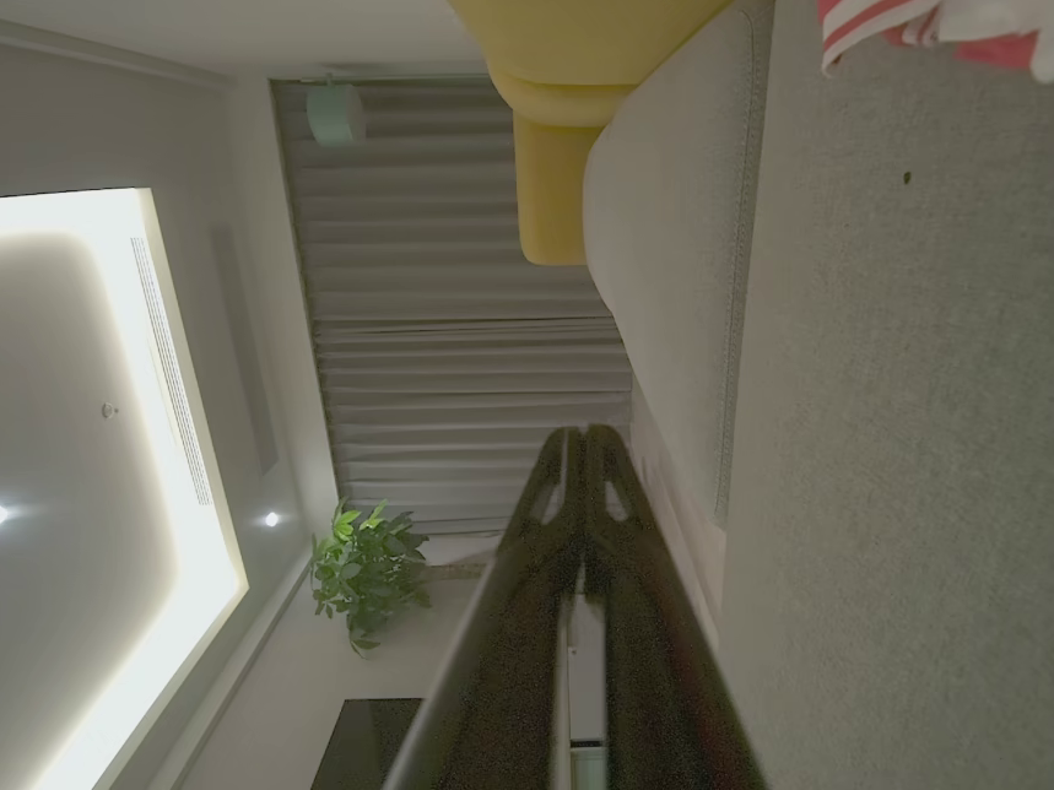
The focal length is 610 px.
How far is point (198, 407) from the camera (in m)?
3.03
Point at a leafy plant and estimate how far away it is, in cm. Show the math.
Pixel: (369, 569)
Edges: (312, 579), (424, 575)
Size in pixels = sqrt((424 - 312)**2 + (579 - 575)**2) = 112 px
Actual size ~ 62.6 cm
Depth = focal length * actual size / size in pixels = 610 * 62.6 / 112 = 340.9 cm
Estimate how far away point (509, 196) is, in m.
3.53
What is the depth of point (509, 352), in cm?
386.6
